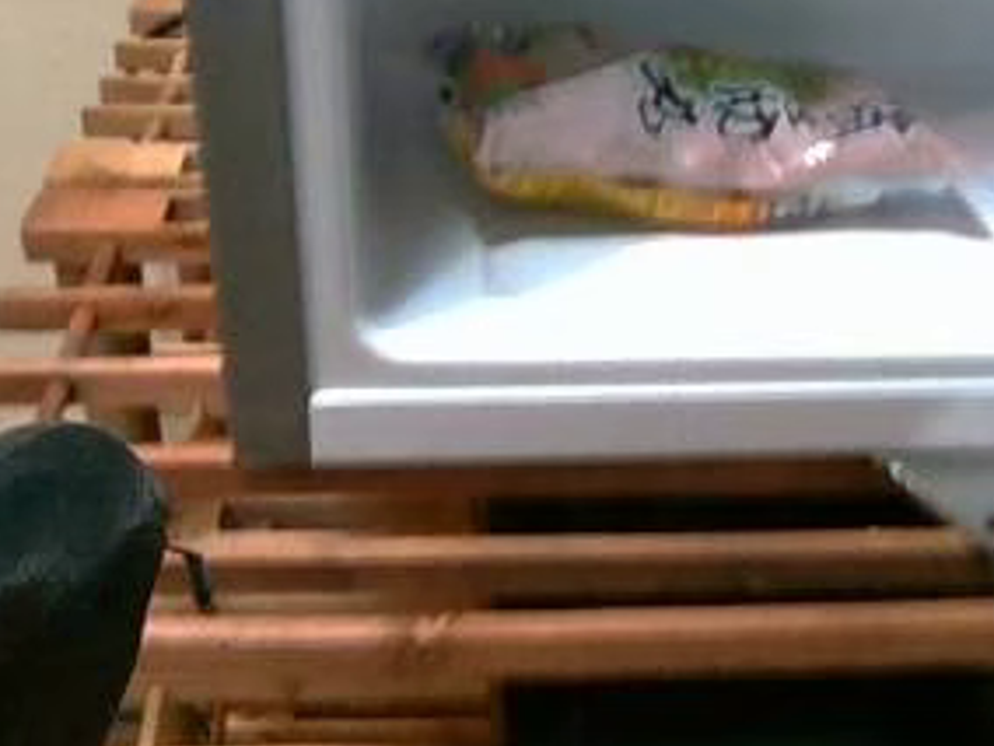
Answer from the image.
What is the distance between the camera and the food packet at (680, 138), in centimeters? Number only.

43.2

